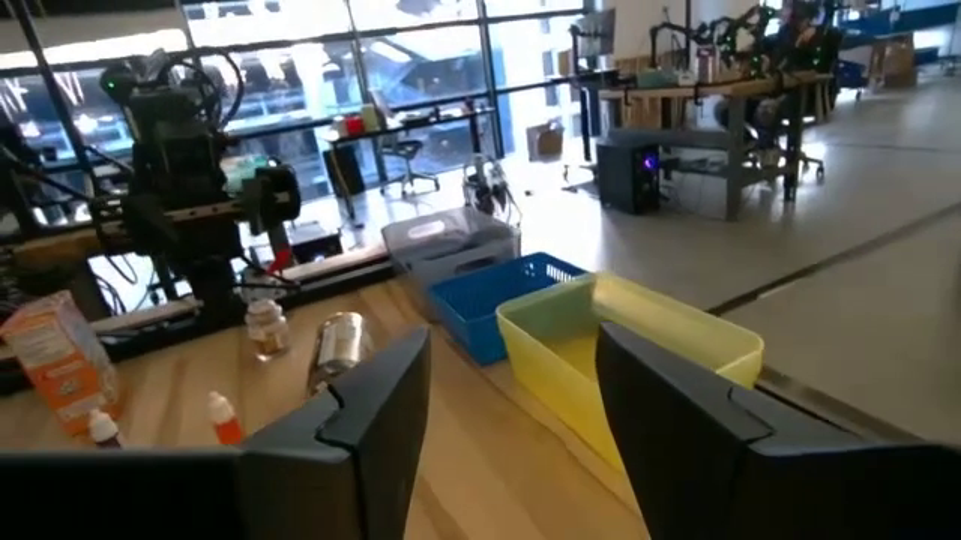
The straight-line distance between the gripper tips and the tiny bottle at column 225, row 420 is forty centimetres.
